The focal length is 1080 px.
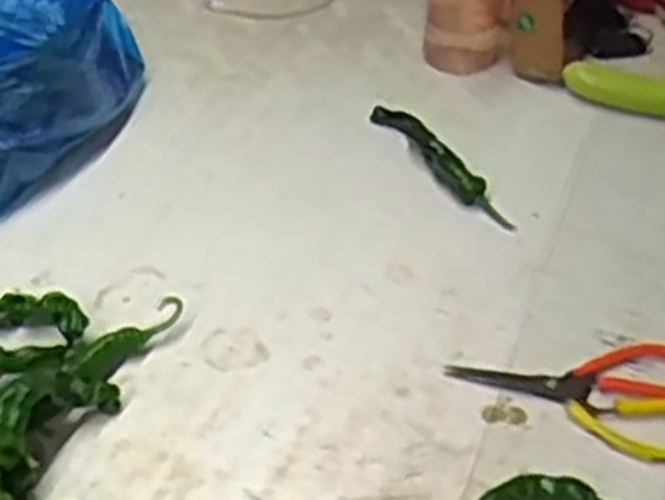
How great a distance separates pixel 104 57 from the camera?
0.943m

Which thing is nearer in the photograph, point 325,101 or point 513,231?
point 513,231

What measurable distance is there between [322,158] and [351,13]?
12.01 inches

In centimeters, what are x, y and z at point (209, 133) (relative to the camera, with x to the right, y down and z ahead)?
(-10.8, -10.3, 94.7)

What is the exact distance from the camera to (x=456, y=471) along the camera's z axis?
68.4 centimetres

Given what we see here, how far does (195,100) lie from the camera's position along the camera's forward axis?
998mm

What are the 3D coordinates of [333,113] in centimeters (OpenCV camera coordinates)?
(0.1, -12.4, 98.1)

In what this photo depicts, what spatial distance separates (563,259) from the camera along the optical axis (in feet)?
2.770

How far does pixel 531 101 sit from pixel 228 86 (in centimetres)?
28.8

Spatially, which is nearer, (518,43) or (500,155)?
(500,155)

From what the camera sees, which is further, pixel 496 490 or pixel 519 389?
pixel 519 389

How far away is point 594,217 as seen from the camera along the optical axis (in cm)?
89.0

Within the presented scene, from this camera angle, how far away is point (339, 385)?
731mm

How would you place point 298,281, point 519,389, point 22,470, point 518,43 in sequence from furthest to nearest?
point 518,43
point 298,281
point 519,389
point 22,470

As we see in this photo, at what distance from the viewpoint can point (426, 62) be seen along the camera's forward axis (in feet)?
3.541

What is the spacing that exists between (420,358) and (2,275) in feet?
1.045

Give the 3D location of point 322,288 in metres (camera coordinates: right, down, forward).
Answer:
(-0.008, 0.028, 0.800)

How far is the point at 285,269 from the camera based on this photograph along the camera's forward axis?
81.5cm

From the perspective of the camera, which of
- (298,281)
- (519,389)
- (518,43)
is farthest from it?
(518,43)

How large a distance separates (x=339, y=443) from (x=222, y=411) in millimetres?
79

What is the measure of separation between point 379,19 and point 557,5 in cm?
19.0

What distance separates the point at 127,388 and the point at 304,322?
0.443 feet

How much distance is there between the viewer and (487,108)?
1019 mm
